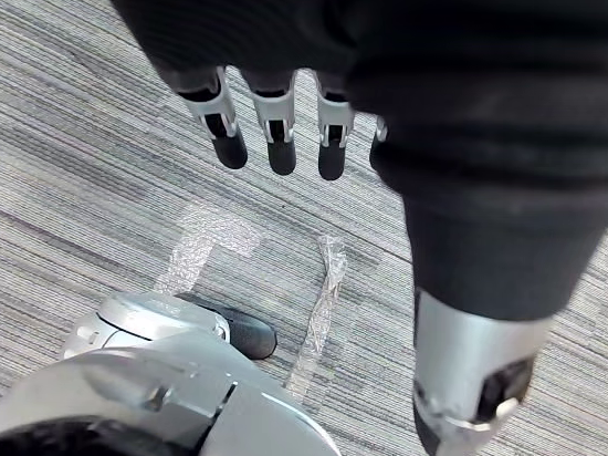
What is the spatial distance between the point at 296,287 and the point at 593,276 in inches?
23.10

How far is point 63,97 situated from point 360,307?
588 millimetres

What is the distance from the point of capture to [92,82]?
56.3 centimetres

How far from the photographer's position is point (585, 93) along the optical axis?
0.139 feet

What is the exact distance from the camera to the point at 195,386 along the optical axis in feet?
0.466

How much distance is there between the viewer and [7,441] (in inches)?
4.22

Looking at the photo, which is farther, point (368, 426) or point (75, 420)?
point (368, 426)

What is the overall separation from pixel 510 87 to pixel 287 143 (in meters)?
0.169

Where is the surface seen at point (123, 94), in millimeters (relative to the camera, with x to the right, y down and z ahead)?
(-290, -214, 566)

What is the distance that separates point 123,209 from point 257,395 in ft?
1.608

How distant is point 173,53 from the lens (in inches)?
3.45

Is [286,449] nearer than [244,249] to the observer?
Yes

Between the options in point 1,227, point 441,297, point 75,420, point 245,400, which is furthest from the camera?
point 1,227

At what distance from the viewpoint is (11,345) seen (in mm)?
522

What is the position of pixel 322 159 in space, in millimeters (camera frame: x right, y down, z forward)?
(11, -42, 208)

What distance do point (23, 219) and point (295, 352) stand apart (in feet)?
1.524

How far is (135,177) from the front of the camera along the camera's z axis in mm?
558

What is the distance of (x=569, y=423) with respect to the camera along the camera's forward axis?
1.940ft

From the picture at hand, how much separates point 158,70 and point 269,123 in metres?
0.077

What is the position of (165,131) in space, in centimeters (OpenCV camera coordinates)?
(-22.6, -15.8, 56.8)

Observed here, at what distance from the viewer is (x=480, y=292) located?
0.195ft

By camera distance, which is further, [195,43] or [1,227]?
[1,227]

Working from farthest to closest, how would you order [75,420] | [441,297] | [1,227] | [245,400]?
[1,227] → [245,400] → [75,420] → [441,297]
